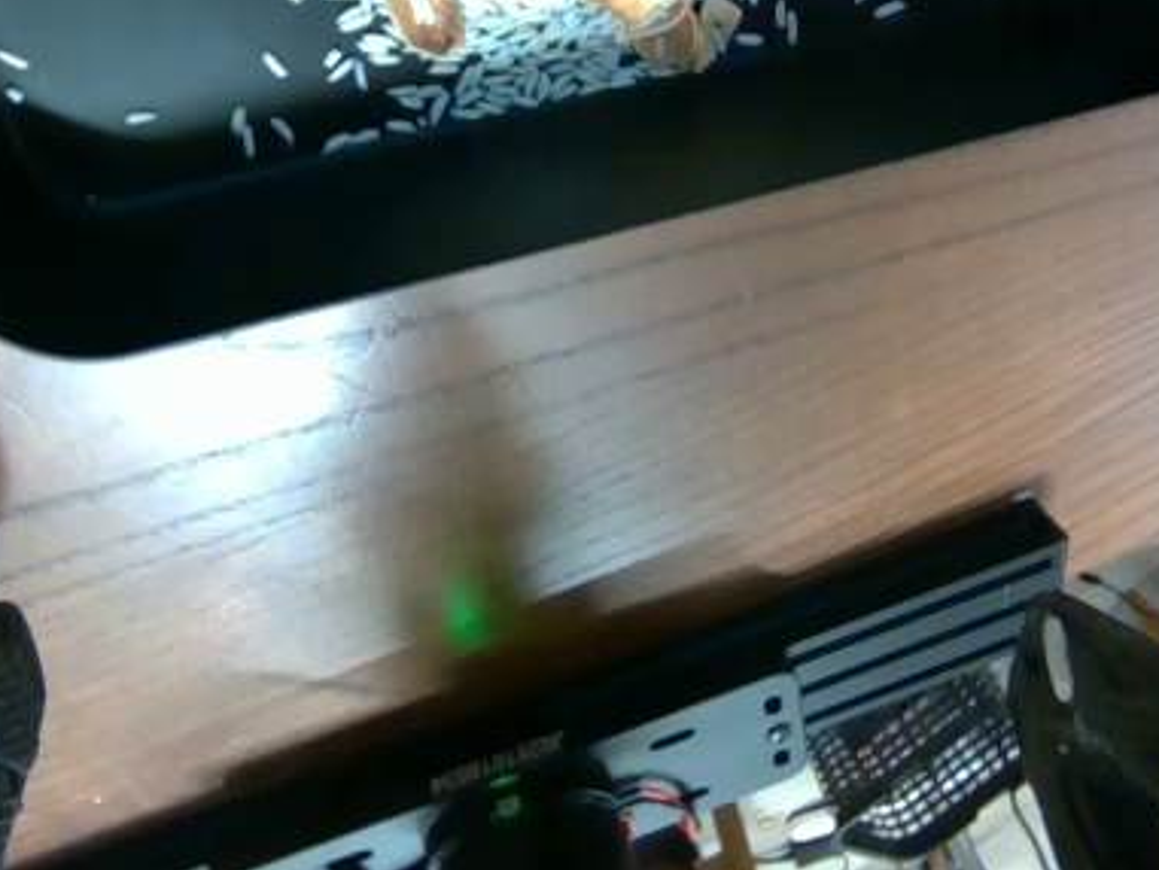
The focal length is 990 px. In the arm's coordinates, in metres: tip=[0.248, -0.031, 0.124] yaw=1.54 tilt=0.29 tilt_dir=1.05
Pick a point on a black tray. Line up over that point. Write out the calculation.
Black tray: at (111, 241)
Where the gripper would land: (341, 155)
Offset right in the image ~ -0.049 m
Offset up in the image ~ -0.013 m
Image right, in the arm's axes = (cos(yaw), sin(yaw)) = (cos(1.54), sin(1.54)) = (0.031, 1.000)
Image up, in the arm's axes = (-sin(yaw), cos(yaw)) = (-1.000, 0.031)
Move = offset right * image right + offset up * image up = -0.049 * (0.031, 1.000) + (-0.013) * (-1.000, 0.031) = (0.011, -0.049) m
Goal = tip + move = (0.248, -0.031) + (0.011, -0.049) = (0.259, -0.080) m
Length of the move = sqrt(0.011**2 + (-0.049)**2) = 0.050 m
Lined up to begin with (within 0.02 m)? 0.050 >= 0.02, so no
